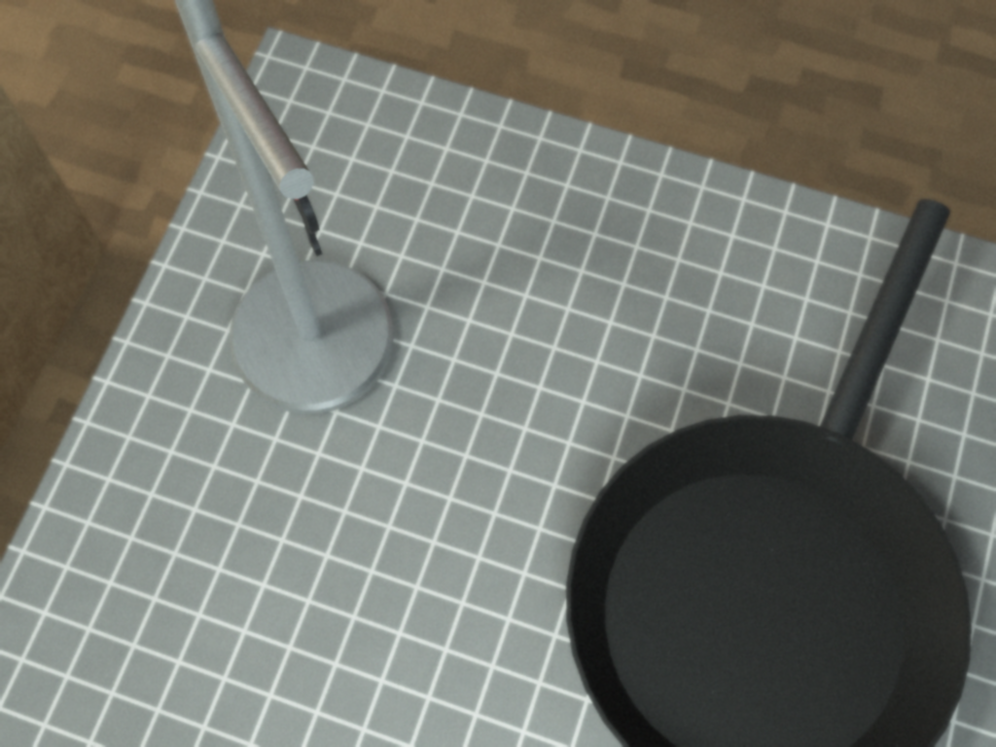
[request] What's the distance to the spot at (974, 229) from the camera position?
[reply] Around 155.6cm.
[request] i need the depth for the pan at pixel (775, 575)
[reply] The camera is 78.1cm from the pan at pixel (775, 575).
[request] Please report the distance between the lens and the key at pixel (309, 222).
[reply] Close to 48.4cm.
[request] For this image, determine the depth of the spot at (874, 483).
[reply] About 77.4cm from the camera.
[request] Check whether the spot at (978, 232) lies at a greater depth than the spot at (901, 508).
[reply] yes
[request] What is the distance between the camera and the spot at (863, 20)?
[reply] 167.0cm, roughly.
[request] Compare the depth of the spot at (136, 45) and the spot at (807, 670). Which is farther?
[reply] The spot at (136, 45) sits farther back.
